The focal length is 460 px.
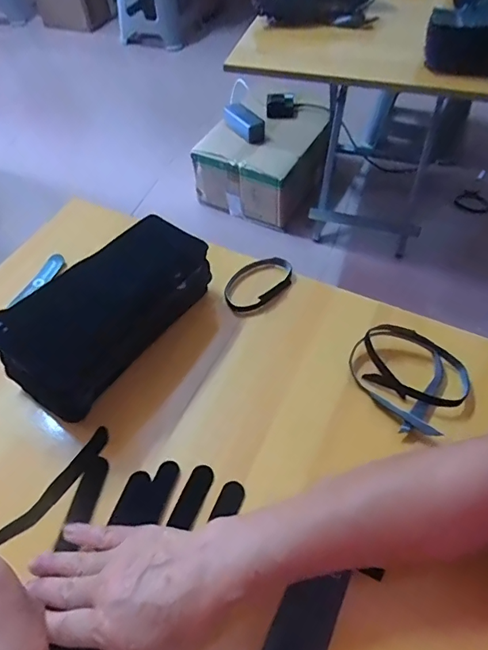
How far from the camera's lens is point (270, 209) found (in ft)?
4.110

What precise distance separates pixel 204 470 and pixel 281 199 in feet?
3.154

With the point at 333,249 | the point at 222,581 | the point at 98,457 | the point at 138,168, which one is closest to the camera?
the point at 222,581

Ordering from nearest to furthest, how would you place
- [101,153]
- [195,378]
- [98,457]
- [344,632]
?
[344,632], [98,457], [195,378], [101,153]

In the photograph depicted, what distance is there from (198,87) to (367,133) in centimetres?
79.2

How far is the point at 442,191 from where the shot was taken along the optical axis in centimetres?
132.8

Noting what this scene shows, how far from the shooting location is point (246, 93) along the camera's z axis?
1311mm

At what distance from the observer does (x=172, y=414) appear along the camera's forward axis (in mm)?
445

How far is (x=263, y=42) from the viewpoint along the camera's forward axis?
1.000 metres

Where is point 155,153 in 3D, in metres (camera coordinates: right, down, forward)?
(-0.365, -0.710, 1.894)

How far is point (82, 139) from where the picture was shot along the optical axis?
2209 mm

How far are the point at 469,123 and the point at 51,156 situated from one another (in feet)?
6.095

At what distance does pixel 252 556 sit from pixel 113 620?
9.3 centimetres

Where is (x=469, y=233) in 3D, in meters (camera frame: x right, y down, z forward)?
(0.706, -0.286, 1.436)

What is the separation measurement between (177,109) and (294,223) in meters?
0.975

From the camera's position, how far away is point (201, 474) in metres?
0.390

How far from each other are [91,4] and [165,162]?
995 millimetres

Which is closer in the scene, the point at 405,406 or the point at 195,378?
the point at 405,406

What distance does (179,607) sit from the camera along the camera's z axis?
0.277 meters

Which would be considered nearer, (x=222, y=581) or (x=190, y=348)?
(x=222, y=581)

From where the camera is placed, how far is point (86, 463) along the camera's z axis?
387 millimetres

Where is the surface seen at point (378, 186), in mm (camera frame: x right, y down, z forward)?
(438, -450, 1489)
